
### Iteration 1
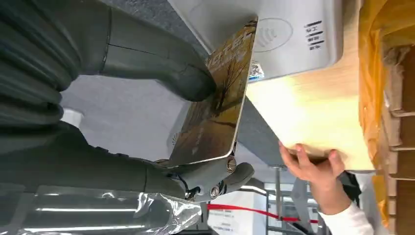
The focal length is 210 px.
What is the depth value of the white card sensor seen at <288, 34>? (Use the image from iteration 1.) ~13.1 cm.
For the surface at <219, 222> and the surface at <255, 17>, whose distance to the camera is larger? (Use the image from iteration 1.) The surface at <219, 222>.

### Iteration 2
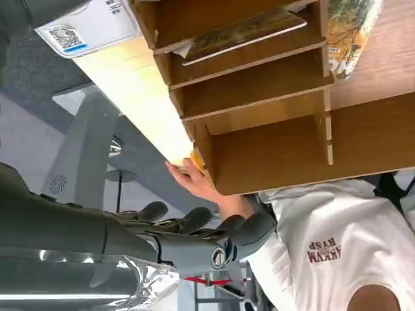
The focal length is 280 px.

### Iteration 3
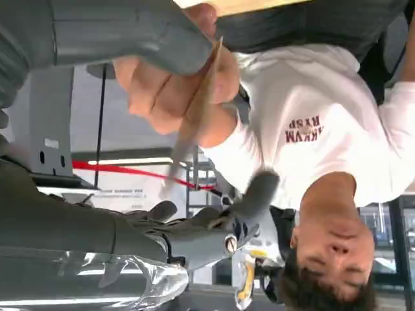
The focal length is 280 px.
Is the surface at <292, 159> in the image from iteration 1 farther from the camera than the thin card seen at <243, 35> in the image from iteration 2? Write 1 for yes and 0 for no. 1
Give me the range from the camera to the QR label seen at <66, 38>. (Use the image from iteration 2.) ~21.7 cm.
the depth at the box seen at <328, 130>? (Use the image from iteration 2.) ~21.2 cm.
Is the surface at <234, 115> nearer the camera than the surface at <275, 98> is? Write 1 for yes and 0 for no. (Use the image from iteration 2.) 0
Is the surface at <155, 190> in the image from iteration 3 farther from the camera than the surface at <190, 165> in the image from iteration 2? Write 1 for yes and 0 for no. 1
